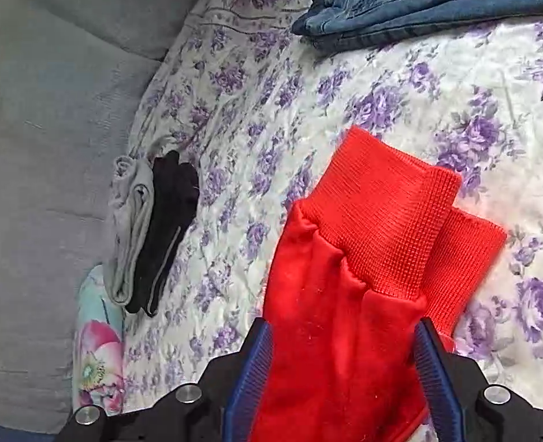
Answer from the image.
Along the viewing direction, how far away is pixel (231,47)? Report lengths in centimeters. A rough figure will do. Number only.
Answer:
64
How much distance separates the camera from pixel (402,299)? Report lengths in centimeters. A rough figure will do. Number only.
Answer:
12
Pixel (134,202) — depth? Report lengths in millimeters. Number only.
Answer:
571
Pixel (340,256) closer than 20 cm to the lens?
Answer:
Yes
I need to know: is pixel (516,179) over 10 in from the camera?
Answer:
No
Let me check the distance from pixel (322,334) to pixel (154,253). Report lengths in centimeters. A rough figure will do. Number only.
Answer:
51
